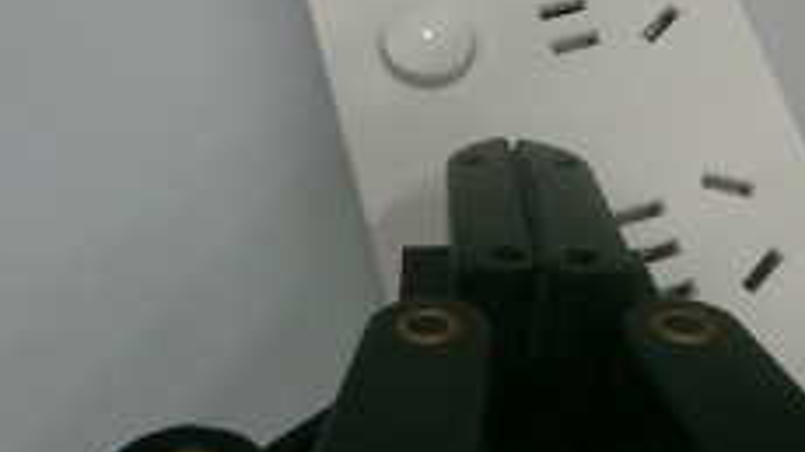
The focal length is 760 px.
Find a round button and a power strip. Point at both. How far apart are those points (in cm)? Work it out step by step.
Round button: at (428, 36), depth ~ 12.2 cm
Power strip: at (526, 8), depth ~ 12.5 cm
Difference across the image ~ 1.7 cm
Depth difference = 12.5 - 12.2 = 0.3 cm
Straight-line distance = sqrt(difference across the image**2 + depth difference**2) = sqrt(1.7**2 + 0.3**2) = 1.7 cm
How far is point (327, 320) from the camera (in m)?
0.14
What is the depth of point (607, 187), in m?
0.12
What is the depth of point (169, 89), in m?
0.15
